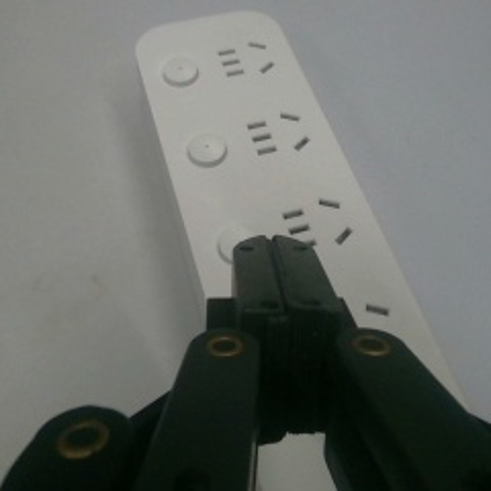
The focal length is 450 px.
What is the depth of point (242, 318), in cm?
7.7
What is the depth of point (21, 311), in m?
0.175
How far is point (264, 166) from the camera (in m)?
0.169
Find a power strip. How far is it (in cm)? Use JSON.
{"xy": [260, 176], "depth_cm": 16.7}
